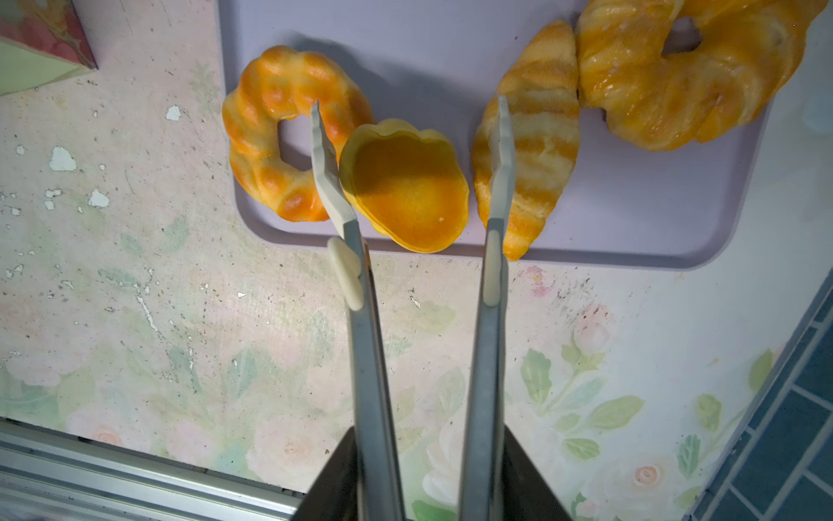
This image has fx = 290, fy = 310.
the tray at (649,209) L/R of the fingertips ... Right
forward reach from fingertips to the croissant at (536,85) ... 14.7 centimetres
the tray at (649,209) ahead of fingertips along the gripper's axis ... 16.4 centimetres
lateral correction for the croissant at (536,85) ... Right
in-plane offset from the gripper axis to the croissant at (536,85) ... Right 7.2 centimetres, up 10.3 centimetres
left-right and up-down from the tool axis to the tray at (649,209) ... Right 18.0 centimetres, up 2.6 centimetres
